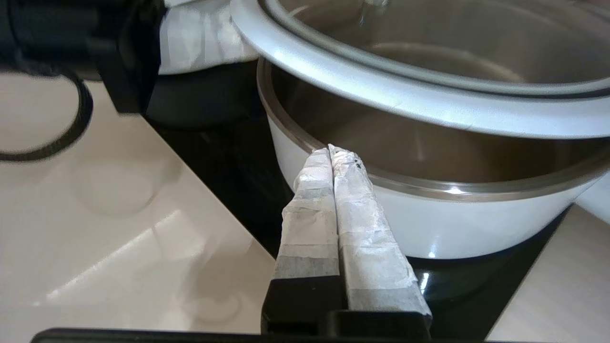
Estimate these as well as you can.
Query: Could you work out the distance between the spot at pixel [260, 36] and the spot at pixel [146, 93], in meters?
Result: 0.084 m
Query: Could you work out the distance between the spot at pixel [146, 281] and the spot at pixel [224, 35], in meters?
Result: 0.216 m
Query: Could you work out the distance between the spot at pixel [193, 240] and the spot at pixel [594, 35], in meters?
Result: 0.425 m
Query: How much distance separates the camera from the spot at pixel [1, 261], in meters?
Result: 0.298 m
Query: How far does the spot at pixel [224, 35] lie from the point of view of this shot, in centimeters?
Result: 19.8 cm
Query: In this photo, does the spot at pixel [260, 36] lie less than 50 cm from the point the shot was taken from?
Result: Yes
